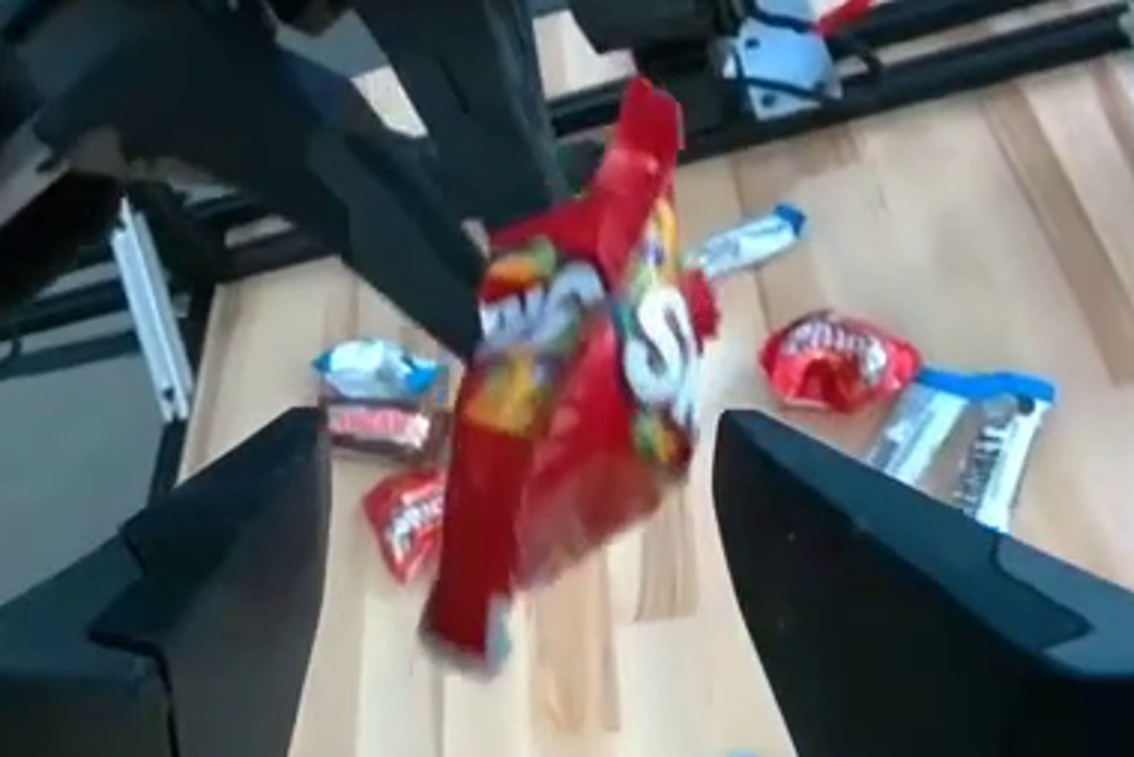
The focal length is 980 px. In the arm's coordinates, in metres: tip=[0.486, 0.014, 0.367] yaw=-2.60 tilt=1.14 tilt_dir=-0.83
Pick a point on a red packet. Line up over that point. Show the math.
Red packet: at (596, 309)
Where the gripper would land: (551, 465)
Gap right in the image ≈ 0.009 m
Gap up in the image ≈ 0.012 m
Image right, in the arm's axes = (cos(yaw), sin(yaw)) = (cos(-2.60), sin(-2.60)) = (-0.857, -0.516)
Image up, in the arm's axes = (-sin(yaw), cos(yaw)) = (0.516, -0.857)
Move = gap right × image right + gap up × image up = 0.009 × (-0.857, -0.516) + 0.012 × (0.516, -0.857) = (-0.002, -0.015) m
Target = tip + move = (0.486, 0.014) + (-0.002, -0.015) = (0.484, -0.001) m
Length of the move = √((-0.002)² + (-0.015)²) = 0.015 m
Lined up already (within 0.02 m)? 0.015 < 0.02, so yes
